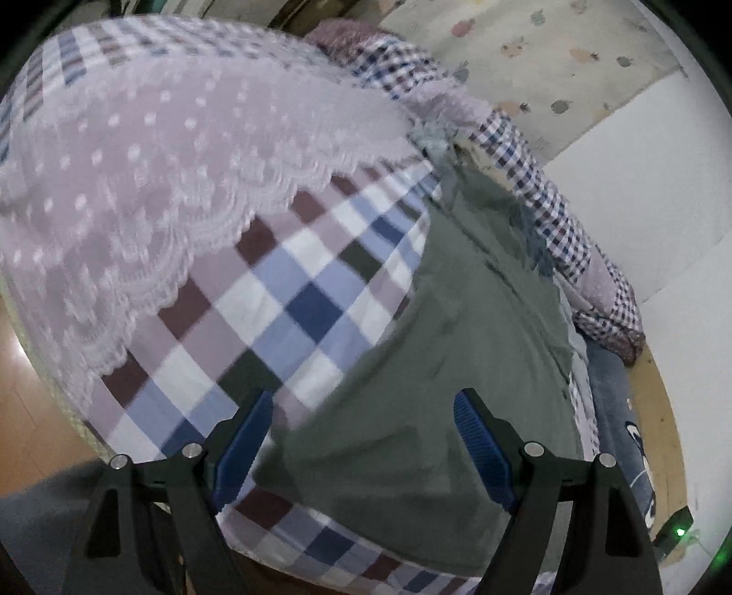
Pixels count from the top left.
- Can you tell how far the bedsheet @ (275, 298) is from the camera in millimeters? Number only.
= 133
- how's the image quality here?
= It's a bit soft and grainy with dim, muted indoor light, but the main items are still clear.
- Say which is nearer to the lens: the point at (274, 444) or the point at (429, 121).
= point at (274, 444)
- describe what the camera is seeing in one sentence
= A tilted view over a bed with a checkered cover, a lacy pale pink cloth and a dark grey-green garment laid out on it, with two dark gripper fingers in the foreground.
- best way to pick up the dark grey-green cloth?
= Pinch an edge or fold and lift gently.
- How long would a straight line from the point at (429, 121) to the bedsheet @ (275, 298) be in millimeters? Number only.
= 778
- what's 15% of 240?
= 15% of 240 is 36.
